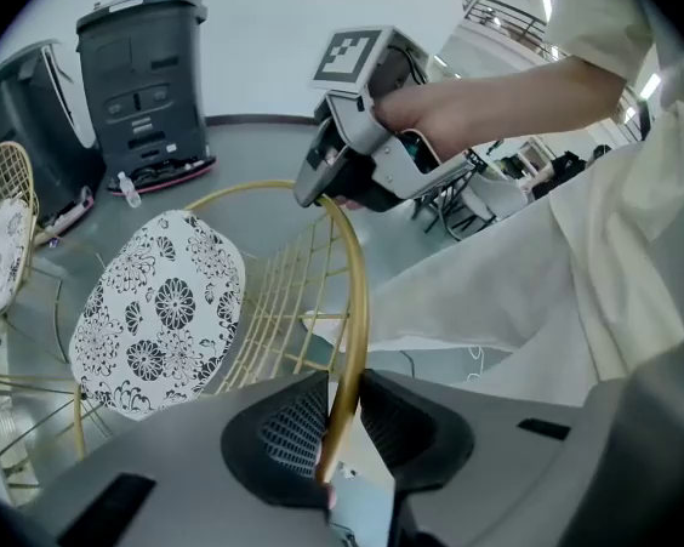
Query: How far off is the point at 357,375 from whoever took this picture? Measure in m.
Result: 0.101 m
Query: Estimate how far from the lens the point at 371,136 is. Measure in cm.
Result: 11.8 cm
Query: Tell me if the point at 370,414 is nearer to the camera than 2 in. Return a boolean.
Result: False
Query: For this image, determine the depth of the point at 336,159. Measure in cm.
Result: 15.5 cm
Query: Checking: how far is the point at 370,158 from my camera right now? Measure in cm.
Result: 16.1 cm
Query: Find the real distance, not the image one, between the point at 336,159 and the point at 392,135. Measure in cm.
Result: 5.6 cm
